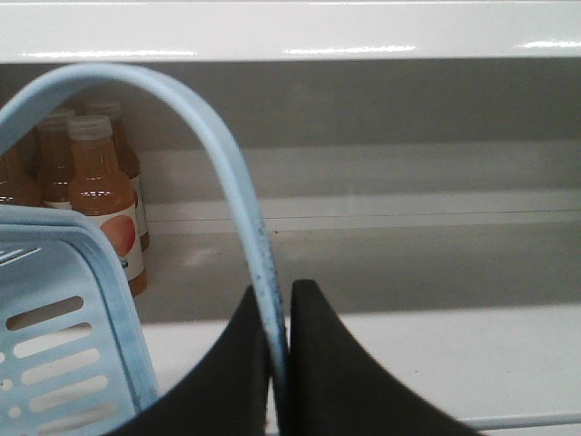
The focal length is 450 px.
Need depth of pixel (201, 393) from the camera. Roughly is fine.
7 cm.
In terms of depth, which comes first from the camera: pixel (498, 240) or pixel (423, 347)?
Pixel (423, 347).
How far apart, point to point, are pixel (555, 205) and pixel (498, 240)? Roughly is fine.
9 cm.
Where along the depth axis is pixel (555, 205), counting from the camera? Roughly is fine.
65 cm.
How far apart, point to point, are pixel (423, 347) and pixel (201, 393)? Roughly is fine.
41 cm.
